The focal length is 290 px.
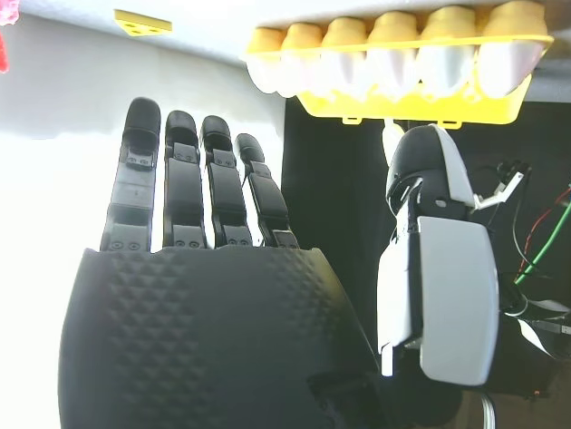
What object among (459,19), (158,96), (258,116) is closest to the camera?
(459,19)

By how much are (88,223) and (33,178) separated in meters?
0.077

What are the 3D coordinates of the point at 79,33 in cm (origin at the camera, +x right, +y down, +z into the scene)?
(-23.9, -21.0, 32.5)

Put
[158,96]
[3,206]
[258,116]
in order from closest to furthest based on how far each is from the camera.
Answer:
[3,206] → [158,96] → [258,116]

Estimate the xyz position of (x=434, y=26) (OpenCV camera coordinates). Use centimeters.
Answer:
(11.7, -14.7, 22.0)

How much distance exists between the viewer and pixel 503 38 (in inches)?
7.67

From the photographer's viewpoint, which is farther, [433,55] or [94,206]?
[94,206]

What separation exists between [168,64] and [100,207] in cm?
22.4

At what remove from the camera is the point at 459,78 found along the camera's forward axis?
23.7cm

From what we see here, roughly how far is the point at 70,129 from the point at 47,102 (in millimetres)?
34

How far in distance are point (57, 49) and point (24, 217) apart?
191 millimetres

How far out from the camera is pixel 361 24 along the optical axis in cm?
24.6

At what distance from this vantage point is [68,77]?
1.070 feet

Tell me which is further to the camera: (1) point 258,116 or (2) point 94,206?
(1) point 258,116

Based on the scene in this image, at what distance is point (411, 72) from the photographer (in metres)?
0.251

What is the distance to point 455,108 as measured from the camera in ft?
1.155

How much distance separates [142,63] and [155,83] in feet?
0.096

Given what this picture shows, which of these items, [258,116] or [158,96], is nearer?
[158,96]

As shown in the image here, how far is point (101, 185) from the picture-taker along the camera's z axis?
36.7 centimetres

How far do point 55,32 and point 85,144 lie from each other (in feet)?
0.402

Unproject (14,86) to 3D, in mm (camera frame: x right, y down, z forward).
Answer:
(-286, -135, 293)

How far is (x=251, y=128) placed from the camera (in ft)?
1.777

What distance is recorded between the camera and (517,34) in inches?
7.52
